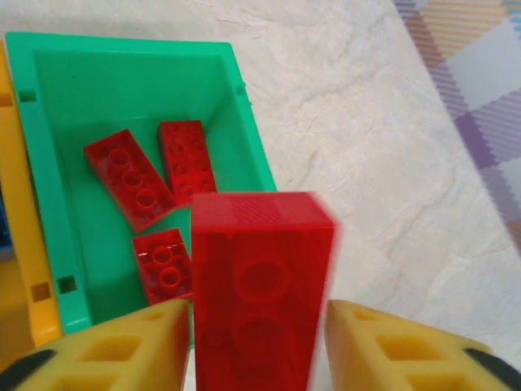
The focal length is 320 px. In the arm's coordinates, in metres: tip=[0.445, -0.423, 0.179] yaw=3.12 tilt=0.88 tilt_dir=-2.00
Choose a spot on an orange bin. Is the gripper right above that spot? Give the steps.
Orange bin: at (16, 204)
Going straight down, the gripper lands at: (258, 317)
Offset right in the image: about -0.081 m
Offset up in the image: about 0.045 m
Image right, in the arm's axes = (cos(yaw), sin(yaw)) = (cos(3.12), sin(3.12)) = (-1.000, 0.022)
Image up, in the arm's axes = (-sin(yaw), cos(yaw)) = (-0.022, -1.000)
Move = offset right * image right + offset up * image up = -0.081 * (-1.000, 0.022) + 0.045 * (-0.022, -1.000) = (0.080, -0.047) m
Target = tip + move = (0.445, -0.423) + (0.080, -0.047) = (0.525, -0.470) m
Length of the move = sqrt(0.080^2 + (-0.047)^2) = 0.093 m
Lined up (within 0.02 m)? 0.093 >= 0.02, so no
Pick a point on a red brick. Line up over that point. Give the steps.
Red brick: at (260, 261)
Going straight down, the gripper lands at: (258, 317)
Offset right in the image: about -0.008 m
Offset up in the image: about 0.014 m
Image right, in the arm's axes = (cos(yaw), sin(yaw)) = (cos(3.12), sin(3.12)) = (-1.000, 0.022)
Image up, in the arm's axes = (-sin(yaw), cos(yaw)) = (-0.022, -1.000)
Move = offset right * image right + offset up * image up = -0.008 * (-1.000, 0.022) + 0.014 * (-0.022, -1.000) = (0.008, -0.014) m
Target = tip + move = (0.445, -0.423) + (0.008, -0.014) = (0.453, -0.437) m
Length of the move = sqrt(0.008^2 + (-0.014)^2) = 0.016 m
Lined up before the move (within 0.02 m)? 0.016 < 0.02, so yes
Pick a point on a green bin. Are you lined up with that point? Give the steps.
Green bin: at (123, 45)
Going straight down, the gripper lands at: (258, 317)
Offset right in the image: about -0.049 m
Offset up in the image: about 0.140 m
Image right, in the arm's axes = (cos(yaw), sin(yaw)) = (cos(3.12), sin(3.12)) = (-1.000, 0.022)
Image up, in the arm's axes = (-sin(yaw), cos(yaw)) = (-0.022, -1.000)
Move = offset right * image right + offset up * image up = -0.049 * (-1.000, 0.022) + 0.140 * (-0.022, -1.000) = (0.046, -0.141) m
Target = tip + move = (0.445, -0.423) + (0.046, -0.141) = (0.491, -0.564) m
Length of the move = sqrt(0.046^2 + (-0.141)^2) = 0.148 m
Lined up (within 0.02 m)? 0.148 >= 0.02, so no
